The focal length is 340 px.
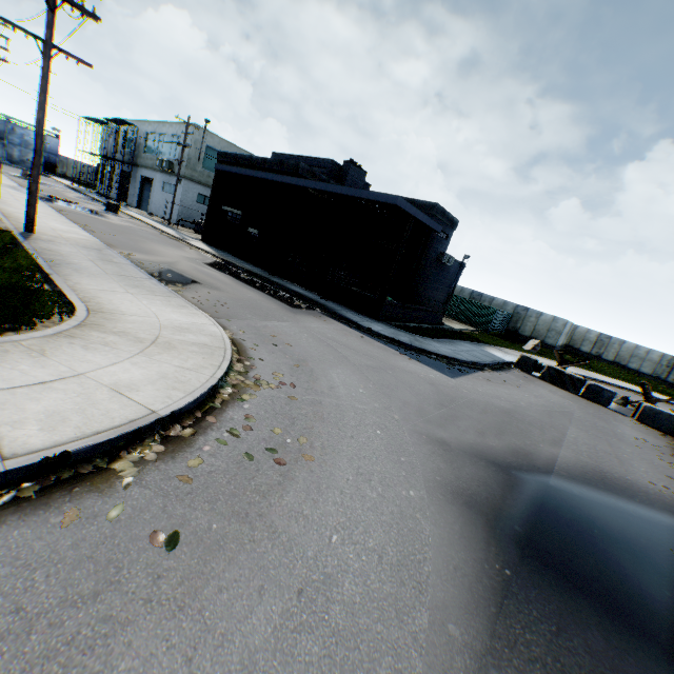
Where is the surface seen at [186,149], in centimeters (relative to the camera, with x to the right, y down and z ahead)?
(-1511, -1893, 3394)

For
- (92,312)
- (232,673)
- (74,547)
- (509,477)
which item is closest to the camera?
(232,673)

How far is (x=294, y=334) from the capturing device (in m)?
11.1

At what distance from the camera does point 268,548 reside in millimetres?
3375

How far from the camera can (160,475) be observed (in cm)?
382

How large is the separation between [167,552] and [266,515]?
1044mm

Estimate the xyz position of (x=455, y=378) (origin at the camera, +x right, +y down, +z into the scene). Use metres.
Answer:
(4.30, 1.51, 12.23)

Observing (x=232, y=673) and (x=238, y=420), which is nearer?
(x=232, y=673)

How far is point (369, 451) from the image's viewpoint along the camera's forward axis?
5695 mm

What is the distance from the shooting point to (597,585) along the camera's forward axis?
4.37m

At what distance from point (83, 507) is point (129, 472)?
1.81ft

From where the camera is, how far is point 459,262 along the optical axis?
25.6m

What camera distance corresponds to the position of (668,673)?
136 inches

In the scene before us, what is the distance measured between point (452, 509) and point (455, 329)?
76.5 feet

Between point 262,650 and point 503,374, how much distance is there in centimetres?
1579

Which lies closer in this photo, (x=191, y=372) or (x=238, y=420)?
(x=238, y=420)

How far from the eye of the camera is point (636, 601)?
4.30 meters

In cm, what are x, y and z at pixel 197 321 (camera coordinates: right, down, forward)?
(-356, -39, 859)

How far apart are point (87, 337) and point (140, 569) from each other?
4593mm

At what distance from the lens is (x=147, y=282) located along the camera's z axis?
34.9 feet

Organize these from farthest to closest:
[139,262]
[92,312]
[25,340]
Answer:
[139,262], [92,312], [25,340]

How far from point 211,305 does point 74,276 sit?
3.62 m

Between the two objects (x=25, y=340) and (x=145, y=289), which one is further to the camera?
(x=145, y=289)
